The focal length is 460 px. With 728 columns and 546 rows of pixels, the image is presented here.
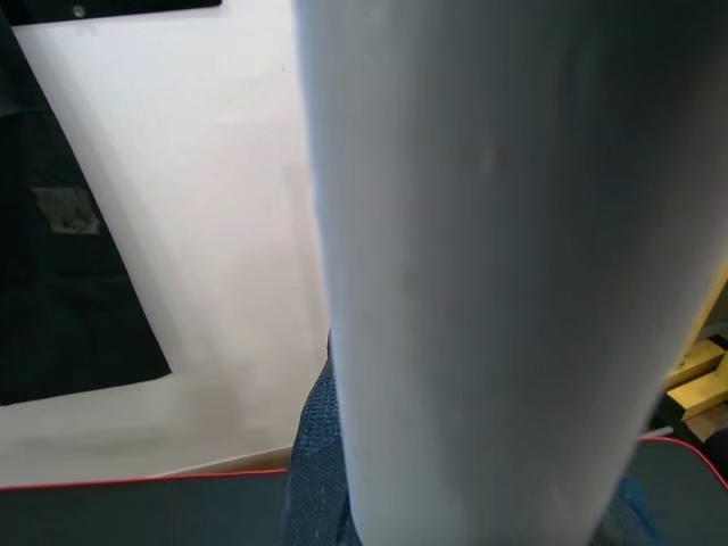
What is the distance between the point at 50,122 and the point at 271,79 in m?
0.220

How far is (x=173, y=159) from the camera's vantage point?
51.0 cm

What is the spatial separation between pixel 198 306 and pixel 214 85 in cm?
28.8

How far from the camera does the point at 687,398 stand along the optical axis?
0.904 metres

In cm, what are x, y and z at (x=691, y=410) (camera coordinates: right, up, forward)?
(63.9, -27.9, 89.5)

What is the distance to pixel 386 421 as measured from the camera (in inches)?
2.96

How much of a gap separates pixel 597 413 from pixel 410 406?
0.092 feet

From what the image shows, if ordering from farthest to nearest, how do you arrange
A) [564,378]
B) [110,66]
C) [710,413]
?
1. [710,413]
2. [110,66]
3. [564,378]

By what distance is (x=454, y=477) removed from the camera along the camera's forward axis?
0.071m

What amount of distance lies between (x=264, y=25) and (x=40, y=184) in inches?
10.99

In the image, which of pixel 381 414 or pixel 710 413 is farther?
pixel 710 413

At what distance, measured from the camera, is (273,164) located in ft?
1.755

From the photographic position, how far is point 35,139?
0.449 m

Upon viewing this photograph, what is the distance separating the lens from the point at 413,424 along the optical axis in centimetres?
7.2

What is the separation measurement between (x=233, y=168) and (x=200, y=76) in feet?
0.335

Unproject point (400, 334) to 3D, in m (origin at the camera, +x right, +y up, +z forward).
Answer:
(0.006, -0.011, 0.072)

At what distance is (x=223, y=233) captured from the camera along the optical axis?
0.570 meters

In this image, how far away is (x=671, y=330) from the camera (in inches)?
2.98

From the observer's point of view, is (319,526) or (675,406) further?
(675,406)

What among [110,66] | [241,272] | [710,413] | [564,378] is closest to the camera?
[564,378]

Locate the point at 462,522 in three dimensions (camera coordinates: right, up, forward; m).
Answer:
(0.016, -0.042, 0.075)

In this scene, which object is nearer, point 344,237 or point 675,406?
point 344,237

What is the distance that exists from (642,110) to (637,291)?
0.081 feet
